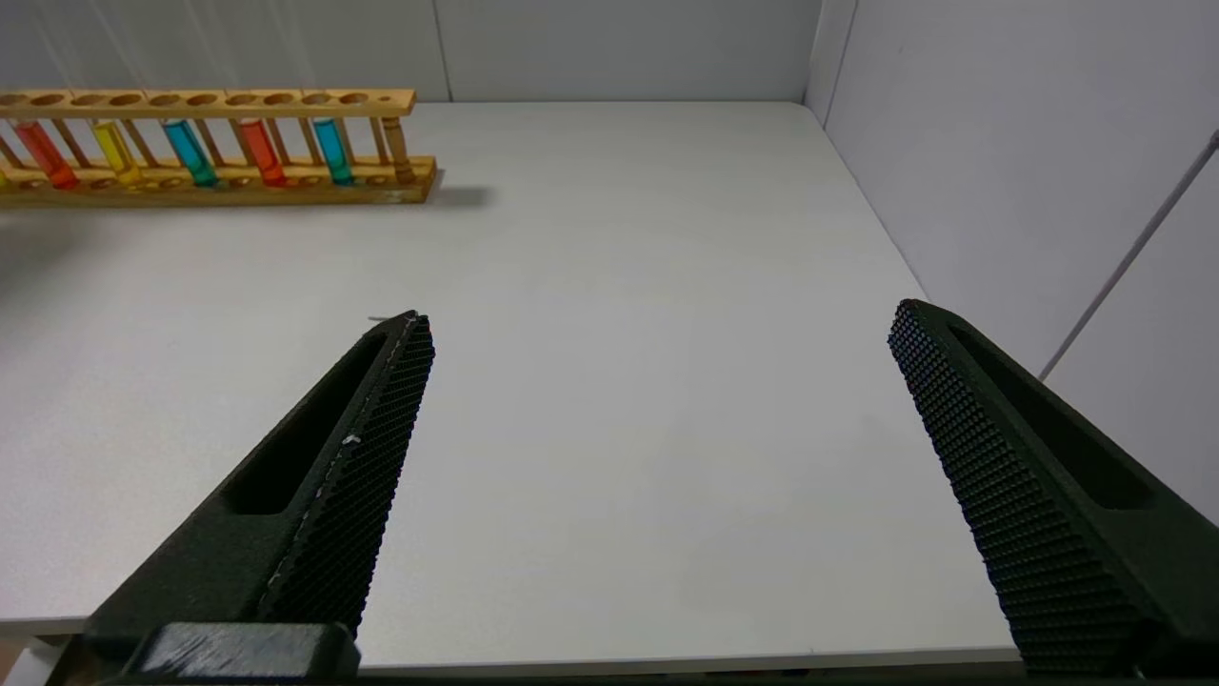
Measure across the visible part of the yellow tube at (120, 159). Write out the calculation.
Physical size ≈ 5.5 cm
Edges: (102, 123), (133, 184)
Size in pixels = √((133 − 102)² + (184 − 123)²) = 68 px
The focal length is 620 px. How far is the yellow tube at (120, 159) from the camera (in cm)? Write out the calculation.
Distance from the camera = focal length × physical size ÷ size in pixels = 620 × 5.5 ÷ 68 = 50.1 cm
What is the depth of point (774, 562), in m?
0.305
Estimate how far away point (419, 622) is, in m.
0.254
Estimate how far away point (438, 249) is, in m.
0.516
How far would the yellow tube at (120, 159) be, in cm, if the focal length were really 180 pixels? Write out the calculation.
Distance from the camera = focal length × physical size ÷ size in pixels = 180 × 5.5 ÷ 68 = 14.6 cm
